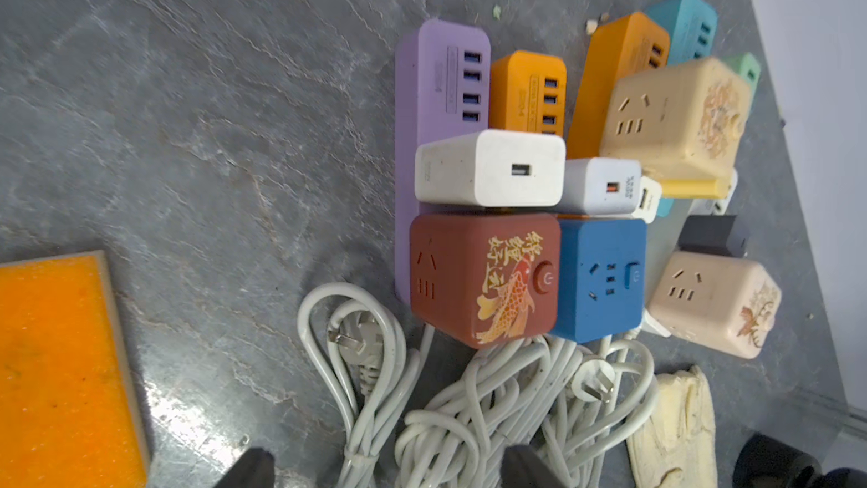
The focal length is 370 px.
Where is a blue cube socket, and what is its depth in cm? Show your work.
Position in the image: (597, 278)
Edge pixels: (596, 339), (601, 220)
Size in the image = √((601 − 596)² + (339 − 220)²) = 119 px
Real size ≈ 5.9 cm
Depth = focal length × real size ÷ size in the image = 370 × 5.9 ÷ 119 = 18.3 cm
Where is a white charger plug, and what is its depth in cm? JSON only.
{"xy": [490, 168], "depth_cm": 16.5}
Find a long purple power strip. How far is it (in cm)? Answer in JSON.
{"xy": [438, 93], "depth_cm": 21.4}
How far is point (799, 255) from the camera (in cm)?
47.9
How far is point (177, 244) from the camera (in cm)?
20.0
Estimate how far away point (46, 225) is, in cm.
17.8
